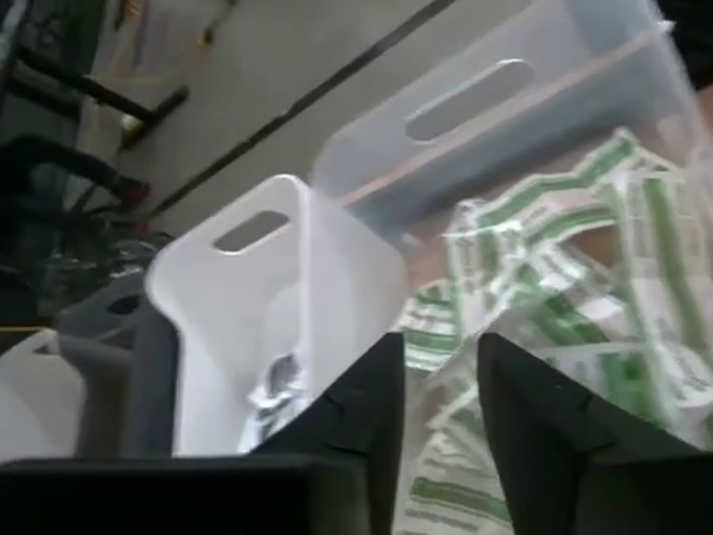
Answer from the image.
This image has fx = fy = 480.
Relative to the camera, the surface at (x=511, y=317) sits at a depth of 7 in.
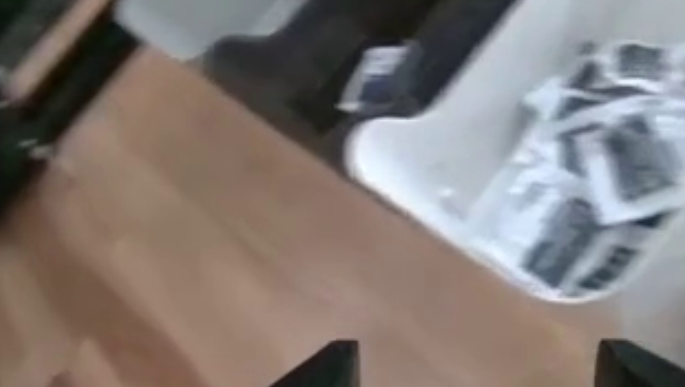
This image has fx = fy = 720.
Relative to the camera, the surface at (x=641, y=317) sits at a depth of 8 in.
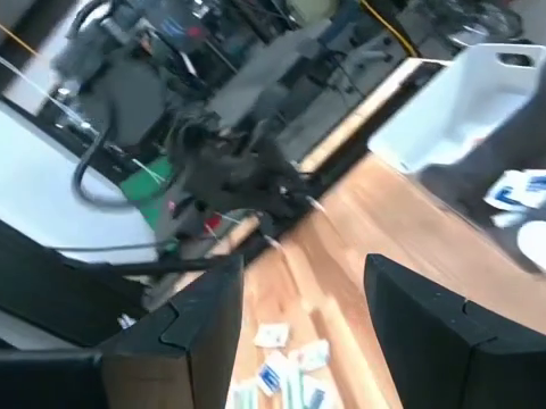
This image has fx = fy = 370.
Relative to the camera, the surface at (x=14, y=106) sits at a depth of 120 in.
